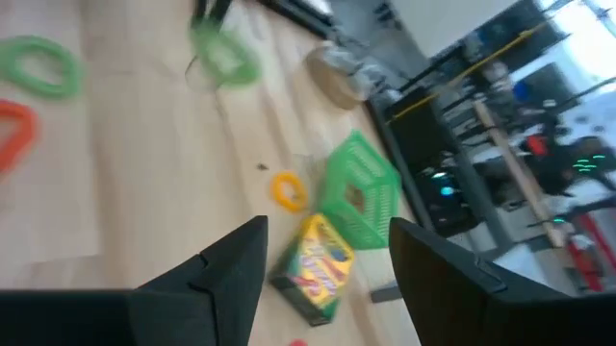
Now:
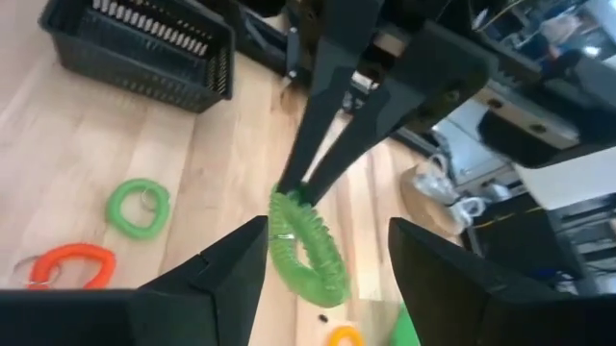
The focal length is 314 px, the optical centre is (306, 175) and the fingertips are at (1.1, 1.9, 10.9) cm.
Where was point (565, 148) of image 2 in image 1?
out of view
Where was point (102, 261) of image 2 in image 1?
[21, 117]
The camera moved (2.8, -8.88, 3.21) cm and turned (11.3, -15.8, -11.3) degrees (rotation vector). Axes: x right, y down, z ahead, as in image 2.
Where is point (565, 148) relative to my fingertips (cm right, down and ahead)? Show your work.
Same point in image 1: out of view, so can't triangulate
Depth by eye ≈ 13.0 cm
Right of the camera ≈ 10.9 cm
Down from the camera ≈ -1.1 cm
From the fingertips = (right, down, depth) - fingertips = (10.9, -1.1, 13.0) - (1.1, 1.9, 10.9) = (9.8, -3.0, 2.1) cm
Between the fingers? no
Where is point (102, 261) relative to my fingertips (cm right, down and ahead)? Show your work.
Same point in image 1: (21, 117)
Lens distortion: small
Corrected for the turn = (21, 117) rotated by (-11.3, 15.8, 11.3) degrees = (162, 147)
Shift in y = 147 - 261 = -114 px
Pixels from centre = 147 - 175 = -28 px
Depth = (focal length × move down - pixels from centre × move ahead) / shift = (314 × (-8.88) - (-28) × 3.21) / (-114) = (-2788.32 - (-89.88)) / (-114) = -2698.44 / (-114) = 23.7 cm
Right of the camera ≈ -15.6 cm
Down from the camera ≈ 6.6 cm
From the fingertips = (right, down, depth) - fingertips = (-15.6, 6.6, 23.7) - (1.1, 1.9, 10.9) = (-16.7, 4.7, 12.8) cm
Between the fingers? no
